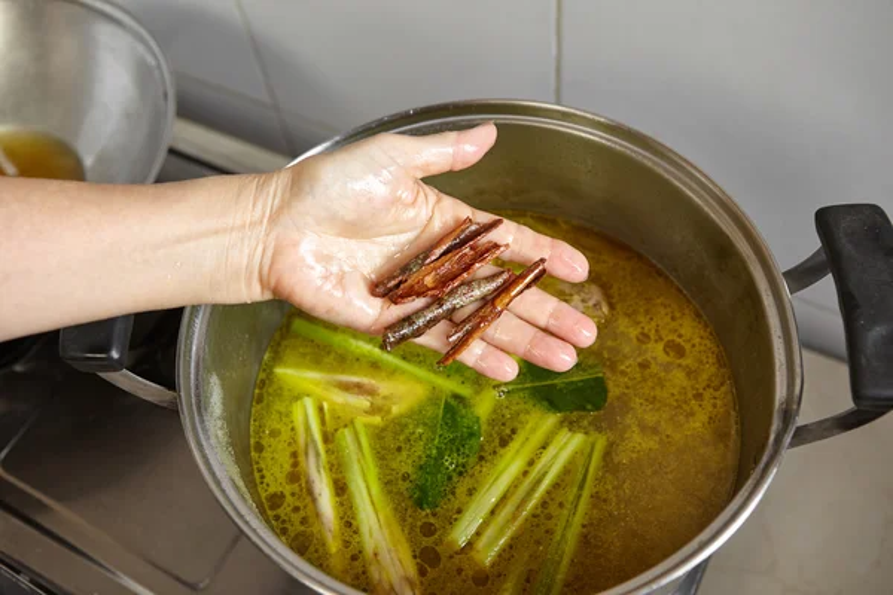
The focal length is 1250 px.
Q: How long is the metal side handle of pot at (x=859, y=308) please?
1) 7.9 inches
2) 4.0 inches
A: 2) 4.0 inches
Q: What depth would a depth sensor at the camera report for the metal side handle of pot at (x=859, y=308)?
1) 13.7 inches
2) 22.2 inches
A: 2) 22.2 inches
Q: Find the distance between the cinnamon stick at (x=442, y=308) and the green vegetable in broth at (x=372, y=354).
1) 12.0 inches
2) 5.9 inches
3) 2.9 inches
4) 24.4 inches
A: 3) 2.9 inches
